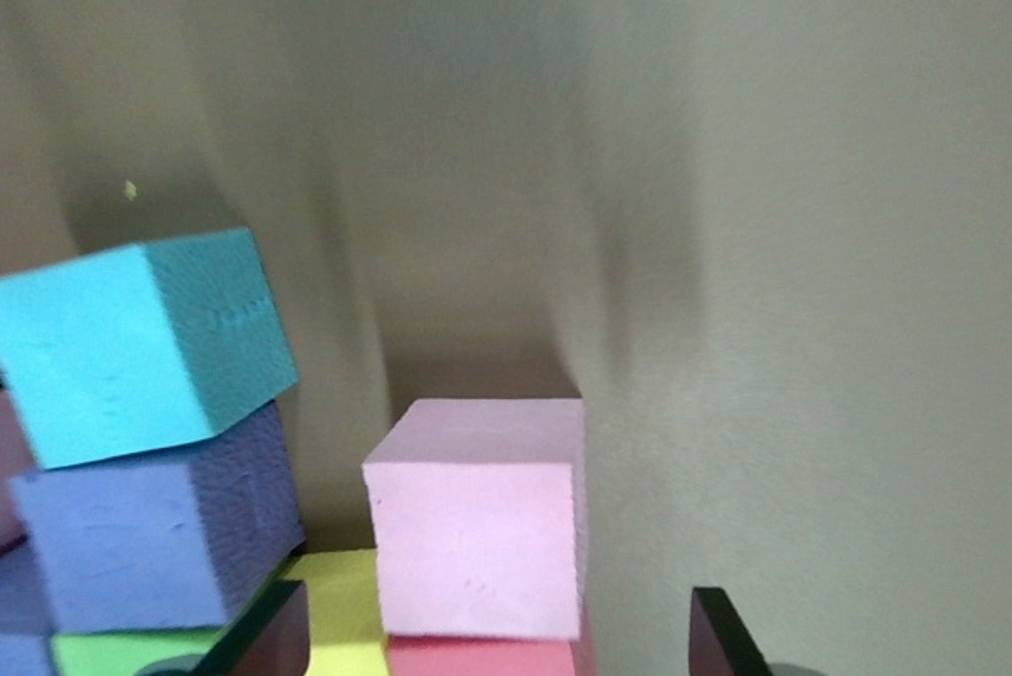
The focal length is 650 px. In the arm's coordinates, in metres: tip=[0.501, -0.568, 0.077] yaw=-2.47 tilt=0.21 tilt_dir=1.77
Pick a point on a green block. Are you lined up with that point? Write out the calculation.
Green block: at (126, 663)
Spot straight below the gripper: (514, 565)
Gap right in the picture ≈ -0.135 m
Gap up in the picture ≈ -0.046 m
Picture right, in the arm's axes = (cos(yaw), sin(yaw)) = (cos(-2.47), sin(-2.47)) = (-0.783, -0.622)
Picture up, in the arm's axes = (-sin(yaw), cos(yaw)) = (0.622, -0.783)
Move = gap right × picture right + gap up × picture up = -0.135 × (-0.783, -0.622) + (-0.046) × (0.622, -0.783) = (0.077, 0.120) m
Target = tip + move = (0.501, -0.568) + (0.077, 0.120) = (0.578, -0.448) m
Length of the move = √(0.077² + 0.120²) = 0.143 m
Lined up (within 0.02 m)? 0.143 ≥ 0.02, so no
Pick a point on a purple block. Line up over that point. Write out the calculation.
Purple block: at (160, 519)
Spot straight below the gripper: (514, 565)
Gap right in the picture ≈ -0.111 m
Gap up in the picture ≈ 0.009 m
Picture right, in the arm's axes = (cos(yaw), sin(yaw)) = (cos(-2.47), sin(-2.47)) = (-0.783, -0.622)
Picture up, in the arm's axes = (-sin(yaw), cos(yaw)) = (0.622, -0.783)
Move = gap right × picture right + gap up × picture up = -0.111 × (-0.783, -0.622) + 0.009 × (0.622, -0.783) = (0.093, 0.062) m
Target = tip + move = (0.501, -0.568) + (0.093, 0.062) = (0.594, -0.506) m
Length of the move = √(0.093² + 0.062²) = 0.112 m
Lined up before moving (within 0.02 m)? 0.112 ≥ 0.02, so no
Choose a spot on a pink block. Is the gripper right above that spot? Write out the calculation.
Pink block: at (481, 517)
Spot straight below the gripper: (514, 565)
Gap right in the picture ≈ -0.008 m
Gap up in the picture ≈ 0.015 m
Picture right, in the arm's axes = (cos(yaw), sin(yaw)) = (cos(-2.47), sin(-2.47)) = (-0.783, -0.622)
Picture up, in the arm's axes = (-sin(yaw), cos(yaw)) = (0.622, -0.783)
Move = gap right × picture right + gap up × picture up = -0.008 × (-0.783, -0.622) + 0.015 × (0.622, -0.783) = (0.016, -0.007) m
Target = tip + move = (0.501, -0.568) + (0.016, -0.007) = (0.517, -0.575) m
Length of the move = √(0.016² + (-0.007)²) = 0.017 m
Lined up (within 0.02 m)? 0.017 < 0.02, so yes
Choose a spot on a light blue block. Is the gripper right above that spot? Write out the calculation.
Light blue block: at (149, 343)
Spot straight below the gripper: (514, 565)
Gap right in the picture ≈ -0.103 m
Gap up in the picture ≈ 0.065 m
Picture right, in the arm's axes = (cos(yaw), sin(yaw)) = (cos(-2.47), sin(-2.47)) = (-0.783, -0.622)
Picture up, in the arm's axes = (-sin(yaw), cos(yaw)) = (0.622, -0.783)
Move = gap right × picture right + gap up × picture up = -0.103 × (-0.783, -0.622) + 0.065 × (0.622, -0.783) = (0.121, 0.013) m
Target = tip + move = (0.501, -0.568) + (0.121, 0.013) = (0.622, -0.555) m
Length of the move = √(0.121² + 0.013²) = 0.122 m
Lined up (within 0.02 m)? 0.122 ≥ 0.02, so no
